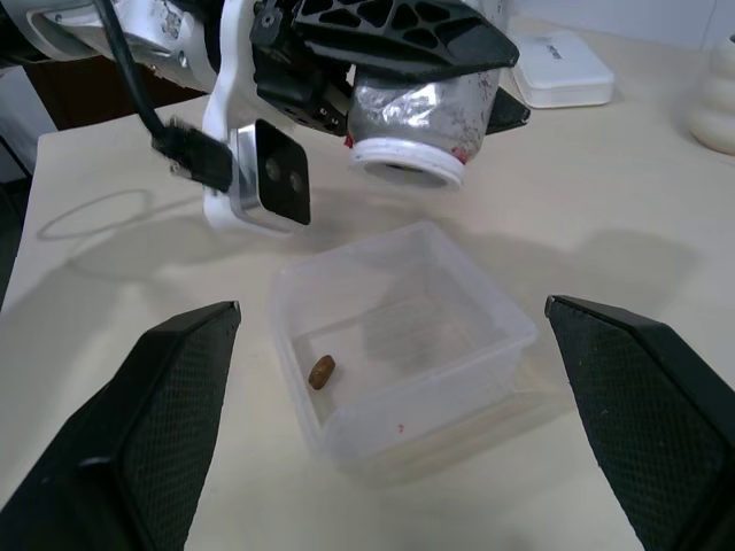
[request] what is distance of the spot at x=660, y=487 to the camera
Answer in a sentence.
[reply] From the viewpoint of this photo, the spot at x=660, y=487 is 6.5 cm away.
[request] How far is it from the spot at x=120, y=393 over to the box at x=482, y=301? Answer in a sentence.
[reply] Measured point to point, the spot at x=120, y=393 and the box at x=482, y=301 are 21.2 cm apart.
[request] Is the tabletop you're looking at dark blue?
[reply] No, the tabletop is a pale cream colour.
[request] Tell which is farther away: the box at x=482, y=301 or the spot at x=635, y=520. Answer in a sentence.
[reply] Between the spot at x=635, y=520 and the box at x=482, y=301, the one that lies farther from the camera is the box at x=482, y=301.
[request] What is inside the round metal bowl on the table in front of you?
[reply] The open container on the table is a squarish, see-through plastic one rather than a round metal bowl, and it holds a small brown object.
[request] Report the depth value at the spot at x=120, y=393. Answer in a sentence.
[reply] The distance between the lens and the spot at x=120, y=393 is 6.3 cm.
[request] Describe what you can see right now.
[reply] A robot arm's gripper holds a container with a white rim above a pale tabletop, where a clear plastic tub has a small brown item in it, and two dark textured fingers show at the sides of the view.
